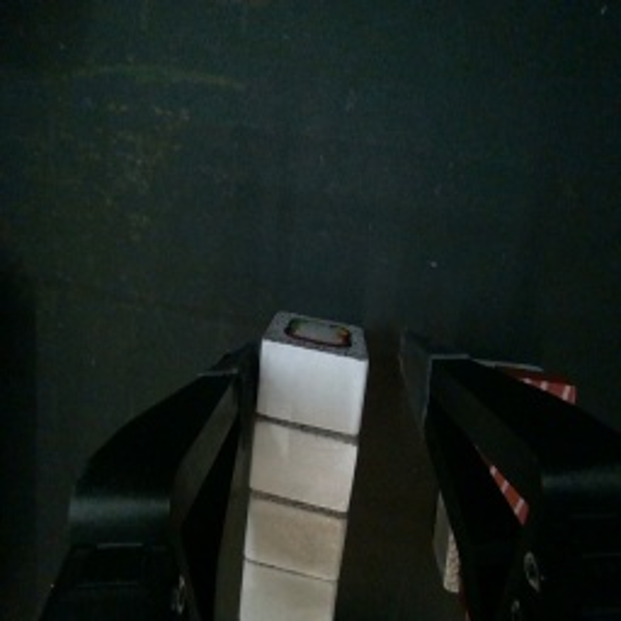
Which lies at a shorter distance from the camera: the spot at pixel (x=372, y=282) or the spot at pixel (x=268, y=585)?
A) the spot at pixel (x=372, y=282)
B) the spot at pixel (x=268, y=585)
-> B) the spot at pixel (x=268, y=585)
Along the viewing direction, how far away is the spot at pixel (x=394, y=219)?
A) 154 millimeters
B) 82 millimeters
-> A) 154 millimeters
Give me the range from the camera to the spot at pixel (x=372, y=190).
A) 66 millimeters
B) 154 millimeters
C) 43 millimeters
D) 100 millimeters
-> B) 154 millimeters
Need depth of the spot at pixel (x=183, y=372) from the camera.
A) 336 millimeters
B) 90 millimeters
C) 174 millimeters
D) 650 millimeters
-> C) 174 millimeters
